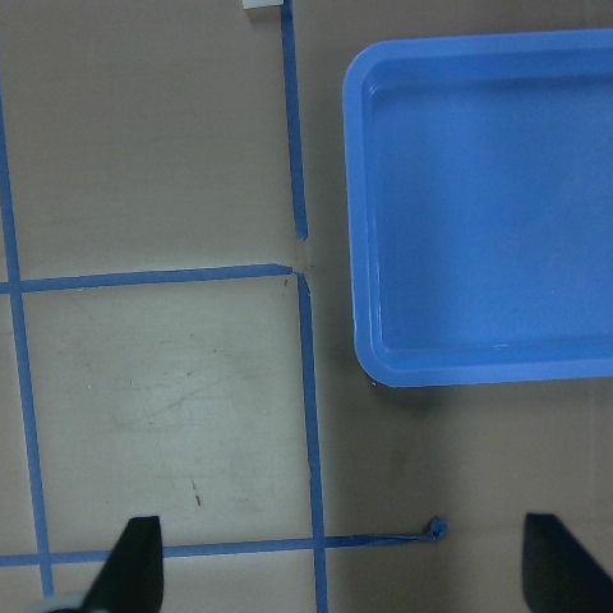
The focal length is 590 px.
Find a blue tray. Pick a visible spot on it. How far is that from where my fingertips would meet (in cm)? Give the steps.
Where the fingertips would meet: at (345, 520), depth ≈ 16.0 cm
Blue tray: at (524, 166), depth ≈ 48.3 cm
Ahead = object depth − fingertip depth = 48.3 − 16.0 = 32.3 cm
Right of the fingertips ≈ 17.0 cm
Down from the fingertips ≈ -17.2 cm
Total distance = √(ahead² + right² + down²) = √(32.3² + 17.0² + (-17.2)²) = 40.4 cm
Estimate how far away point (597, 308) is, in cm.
49.4
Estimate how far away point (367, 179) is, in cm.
48.3
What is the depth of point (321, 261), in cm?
49.4
